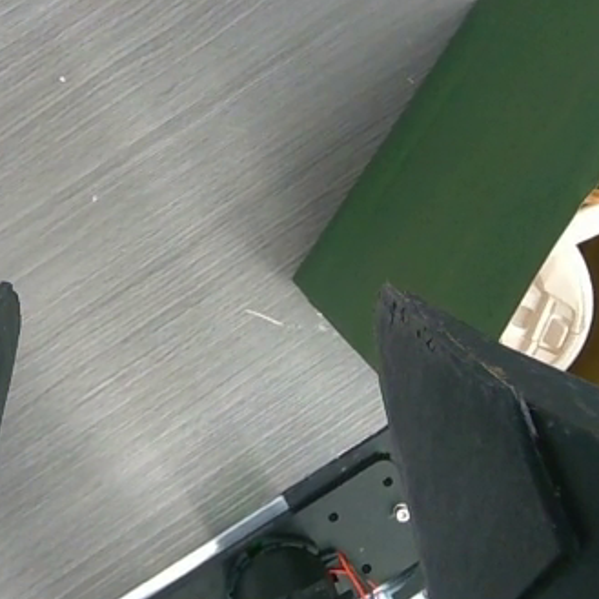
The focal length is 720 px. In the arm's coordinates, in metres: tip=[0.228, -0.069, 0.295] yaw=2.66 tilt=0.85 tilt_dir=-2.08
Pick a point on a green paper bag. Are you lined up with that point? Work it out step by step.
Green paper bag: at (565, 59)
Spot straight below the gripper: (180, 227)
Offset right in the picture ~ 0.130 m
Offset up in the picture ~ 0.067 m
Picture right, in the arm's axes = (cos(yaw), sin(yaw)) = (cos(2.66), sin(2.66)) = (-0.886, 0.463)
Picture up, in the arm's axes = (-sin(yaw), cos(yaw)) = (-0.463, -0.886)
Move = offset right * picture right + offset up * picture up = 0.130 * (-0.886, 0.463) + 0.067 * (-0.463, -0.886) = (-0.146, 0.001) m
New position = tip + move = (0.228, -0.069) + (-0.146, 0.001) = (0.082, -0.068) m
Distance to move = sqrt((-0.146)**2 + 0.001**2) = 0.146 m
Lined up (within 0.02 m)? 0.146 >= 0.02, so no
